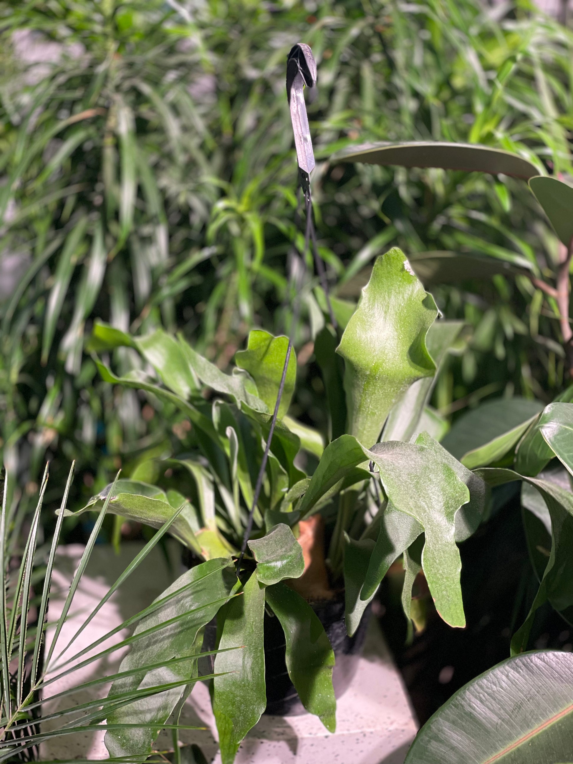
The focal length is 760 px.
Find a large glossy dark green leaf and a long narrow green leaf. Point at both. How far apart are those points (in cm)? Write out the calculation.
Large glossy dark green leaf: pixel (440, 157), depth ≈ 73.9 cm
Long narrow green leaf: pixel (26, 590), depth ≈ 58.1 cm
Difference in the image plane ≈ 51.6 cm
Depth difference = 73.9 - 58.1 = 15.8 cm
Total distance = √(difference in the image plane² + depth difference²) = √(51.6² + 15.8²) = 54.0 cm
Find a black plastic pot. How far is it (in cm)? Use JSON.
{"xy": [277, 649], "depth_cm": 64.9}
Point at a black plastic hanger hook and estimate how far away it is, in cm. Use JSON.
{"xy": [299, 107], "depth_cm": 58.9}
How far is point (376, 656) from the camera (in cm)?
82.2
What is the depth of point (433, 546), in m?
0.525
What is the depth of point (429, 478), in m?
0.544
